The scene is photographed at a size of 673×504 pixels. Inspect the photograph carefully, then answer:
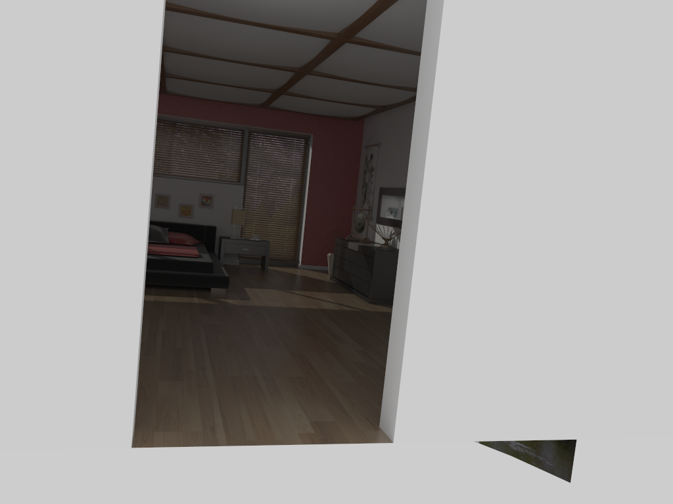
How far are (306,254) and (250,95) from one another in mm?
2759

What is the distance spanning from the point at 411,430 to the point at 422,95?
1.62 meters

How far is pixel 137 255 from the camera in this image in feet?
7.89

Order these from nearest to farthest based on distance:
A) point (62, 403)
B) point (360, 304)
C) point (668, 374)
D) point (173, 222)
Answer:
1. point (62, 403)
2. point (668, 374)
3. point (360, 304)
4. point (173, 222)

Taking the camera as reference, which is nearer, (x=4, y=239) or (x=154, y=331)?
(x=4, y=239)

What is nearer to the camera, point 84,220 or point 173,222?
point 84,220

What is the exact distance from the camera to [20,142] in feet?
7.36

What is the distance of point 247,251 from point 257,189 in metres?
1.20

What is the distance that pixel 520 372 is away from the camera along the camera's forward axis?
2.97m

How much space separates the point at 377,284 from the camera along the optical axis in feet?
21.9

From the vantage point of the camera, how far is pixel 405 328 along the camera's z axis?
9.13 feet

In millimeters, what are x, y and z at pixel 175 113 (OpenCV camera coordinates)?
(-2335, -2002, 8434)

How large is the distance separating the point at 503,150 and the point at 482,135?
0.13 metres

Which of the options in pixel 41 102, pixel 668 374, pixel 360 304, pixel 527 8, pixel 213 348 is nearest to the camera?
pixel 41 102

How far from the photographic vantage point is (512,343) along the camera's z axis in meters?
2.93

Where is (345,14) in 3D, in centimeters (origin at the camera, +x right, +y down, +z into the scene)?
(6, -157, 384)

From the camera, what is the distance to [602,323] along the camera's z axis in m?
3.07

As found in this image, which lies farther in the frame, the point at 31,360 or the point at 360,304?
the point at 360,304

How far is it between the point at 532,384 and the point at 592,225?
875 mm

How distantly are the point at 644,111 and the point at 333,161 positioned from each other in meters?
6.40

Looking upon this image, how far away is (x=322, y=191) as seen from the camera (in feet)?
30.0

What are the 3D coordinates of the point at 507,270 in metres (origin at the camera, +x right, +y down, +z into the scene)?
(0.84, 0.09, 2.88)

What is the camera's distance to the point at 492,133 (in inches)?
109
